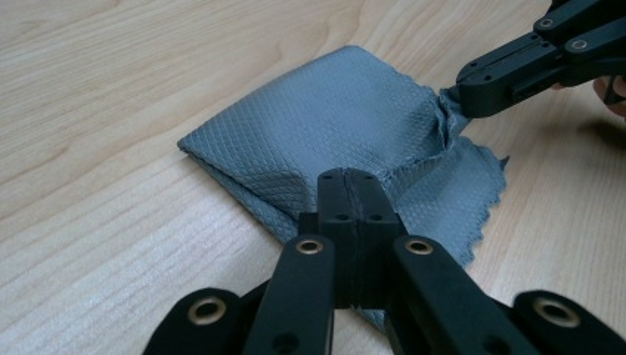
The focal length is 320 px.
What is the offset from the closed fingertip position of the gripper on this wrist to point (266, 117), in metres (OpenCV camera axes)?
(-0.028, -0.031, 0.010)

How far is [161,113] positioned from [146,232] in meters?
0.065

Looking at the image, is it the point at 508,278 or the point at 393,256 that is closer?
the point at 393,256

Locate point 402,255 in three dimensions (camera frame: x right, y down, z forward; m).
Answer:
(0.019, 0.016, 0.068)

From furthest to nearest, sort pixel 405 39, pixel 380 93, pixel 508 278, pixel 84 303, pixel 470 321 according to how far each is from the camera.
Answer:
pixel 405 39 → pixel 380 93 → pixel 508 278 → pixel 84 303 → pixel 470 321

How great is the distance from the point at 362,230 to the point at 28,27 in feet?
0.722

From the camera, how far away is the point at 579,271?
0.489 feet

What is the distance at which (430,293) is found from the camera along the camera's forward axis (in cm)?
5.6

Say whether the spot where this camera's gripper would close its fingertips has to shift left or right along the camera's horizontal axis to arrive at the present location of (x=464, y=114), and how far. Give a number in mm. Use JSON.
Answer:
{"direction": "right", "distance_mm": 63}

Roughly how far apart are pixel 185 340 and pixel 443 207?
0.133m

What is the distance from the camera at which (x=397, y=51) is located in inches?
9.20

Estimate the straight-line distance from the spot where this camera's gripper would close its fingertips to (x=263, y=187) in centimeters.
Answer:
2.8

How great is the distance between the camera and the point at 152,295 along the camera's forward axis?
0.363 ft

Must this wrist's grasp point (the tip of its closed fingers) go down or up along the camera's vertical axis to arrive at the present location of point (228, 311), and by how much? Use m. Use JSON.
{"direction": "down", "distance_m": 0.016}

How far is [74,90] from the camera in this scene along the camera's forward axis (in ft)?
0.517

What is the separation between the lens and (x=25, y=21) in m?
0.180

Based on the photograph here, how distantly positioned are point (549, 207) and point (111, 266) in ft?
0.678

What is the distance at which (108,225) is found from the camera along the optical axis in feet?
0.400

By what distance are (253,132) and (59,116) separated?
100mm

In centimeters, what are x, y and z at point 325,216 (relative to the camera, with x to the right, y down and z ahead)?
(0.3, 1.0, 7.9)

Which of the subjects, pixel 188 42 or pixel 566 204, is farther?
pixel 188 42

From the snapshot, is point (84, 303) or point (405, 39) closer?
point (84, 303)

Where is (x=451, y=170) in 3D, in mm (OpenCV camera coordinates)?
(73, -4, 169)

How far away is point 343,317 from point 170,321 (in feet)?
0.252

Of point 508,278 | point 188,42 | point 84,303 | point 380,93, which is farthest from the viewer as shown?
point 188,42

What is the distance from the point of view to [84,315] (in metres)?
0.103

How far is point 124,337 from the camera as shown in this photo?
10.2cm
